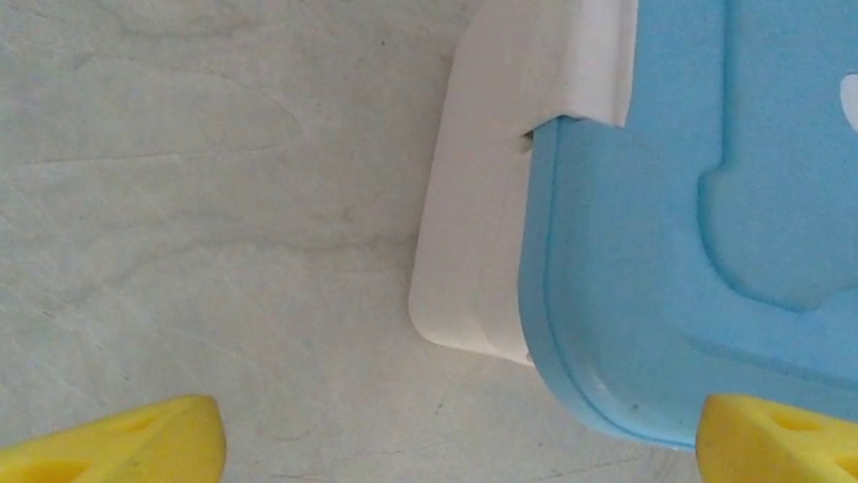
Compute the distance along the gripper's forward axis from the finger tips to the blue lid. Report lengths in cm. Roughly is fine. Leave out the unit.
7
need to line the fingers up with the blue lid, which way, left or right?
right
